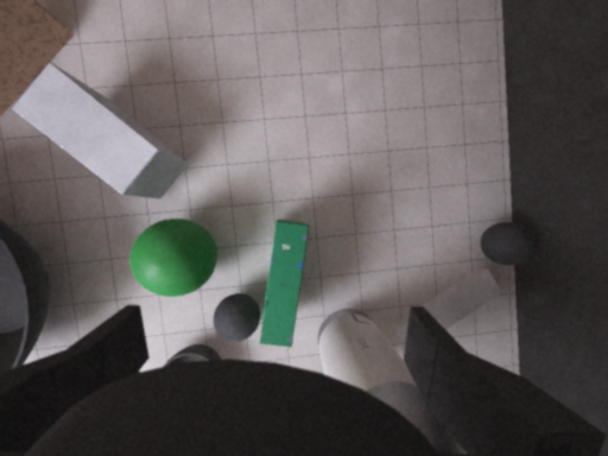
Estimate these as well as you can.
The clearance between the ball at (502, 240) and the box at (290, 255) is 17.7 centimetres.
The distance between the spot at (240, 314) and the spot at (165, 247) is 8.2 centimetres.
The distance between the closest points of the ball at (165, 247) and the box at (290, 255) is 4.8 centimetres.
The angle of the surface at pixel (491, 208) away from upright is 90 deg.
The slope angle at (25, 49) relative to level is 90 deg.
